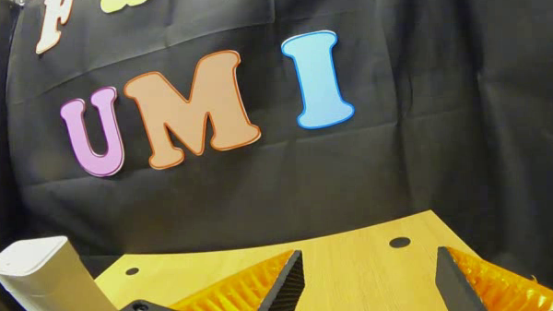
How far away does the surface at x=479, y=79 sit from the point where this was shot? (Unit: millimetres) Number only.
793
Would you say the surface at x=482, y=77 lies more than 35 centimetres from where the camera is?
yep
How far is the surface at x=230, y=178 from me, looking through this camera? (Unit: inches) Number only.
35
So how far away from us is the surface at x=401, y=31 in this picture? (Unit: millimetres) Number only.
804
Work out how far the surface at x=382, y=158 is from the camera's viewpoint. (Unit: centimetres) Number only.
84
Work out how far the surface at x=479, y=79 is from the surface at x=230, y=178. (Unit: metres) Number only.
0.86
